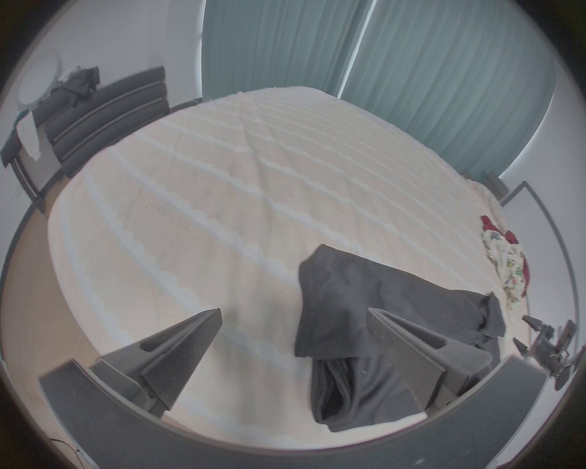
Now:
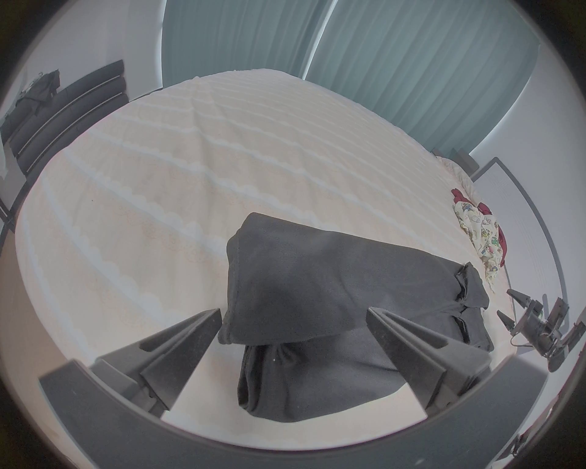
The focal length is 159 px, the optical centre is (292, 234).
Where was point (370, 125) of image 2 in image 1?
[405, 149]
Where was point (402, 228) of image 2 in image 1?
[434, 259]
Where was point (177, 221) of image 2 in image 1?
[239, 240]
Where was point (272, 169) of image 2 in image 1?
[322, 196]
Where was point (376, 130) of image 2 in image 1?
[411, 154]
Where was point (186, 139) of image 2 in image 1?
[240, 158]
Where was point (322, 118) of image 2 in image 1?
[361, 143]
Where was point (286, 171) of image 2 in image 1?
[334, 200]
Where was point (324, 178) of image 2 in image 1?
[367, 207]
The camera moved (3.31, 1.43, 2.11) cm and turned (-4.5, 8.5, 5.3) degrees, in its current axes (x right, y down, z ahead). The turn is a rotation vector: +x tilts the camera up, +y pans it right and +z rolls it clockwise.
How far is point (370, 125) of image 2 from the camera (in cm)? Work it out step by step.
Match in image 1: (405, 149)
Lens distortion: too large to triangulate
Depth by eye ≈ 56.7 cm
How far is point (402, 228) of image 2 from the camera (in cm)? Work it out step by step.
Match in image 1: (434, 259)
Lens distortion: too large to triangulate
Depth by eye ≈ 25.0 cm
